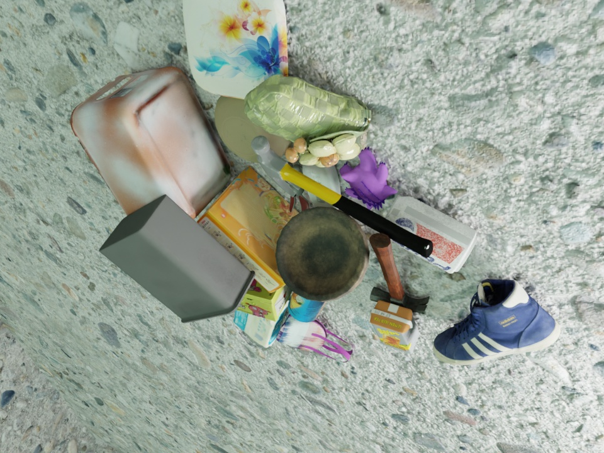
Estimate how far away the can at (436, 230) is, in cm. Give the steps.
Opposite edges: (387, 211), (469, 255)
Real span: about 14.7 cm
Span in the image = sqrt((469 - 387)^2 + (255 - 211)^2) = 93 px
Focal length: about 580 px
Depth = focal length * real span / span in the image = 580 * 14.7 / 93 = 91.7 cm
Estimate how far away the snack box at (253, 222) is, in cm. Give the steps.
Opposite edges: (207, 209), (284, 285)
Real span: about 20.5 cm
Span in the image = sqrt((284 - 207)^2 + (285 - 209)^2) = 108 px
Depth = focal length * real span / span in the image = 580 * 20.5 / 108 = 110.1 cm
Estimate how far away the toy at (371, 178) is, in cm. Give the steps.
Opposite edges: (342, 166), (381, 207)
Real span: about 9.2 cm
Span in the image = sqrt((381 - 342)^2 + (207 - 166)^2) = 57 px
Depth = focal length * real span / span in the image = 580 * 9.2 / 57 = 93.6 cm
